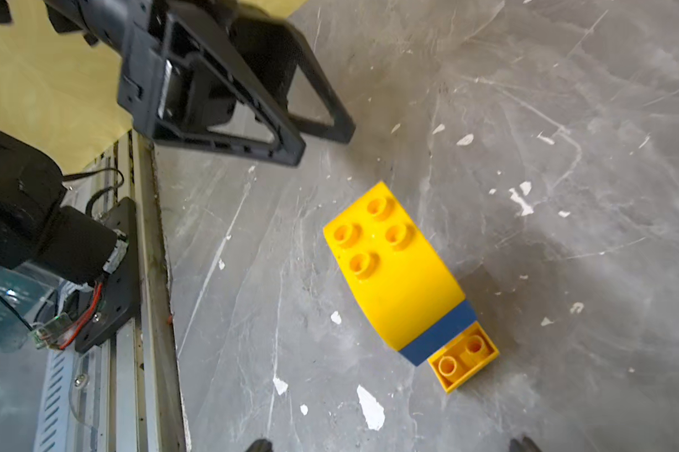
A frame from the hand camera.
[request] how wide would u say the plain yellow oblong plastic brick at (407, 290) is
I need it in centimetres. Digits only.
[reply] 3.2
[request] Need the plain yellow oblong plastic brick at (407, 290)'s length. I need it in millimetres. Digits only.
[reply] 56
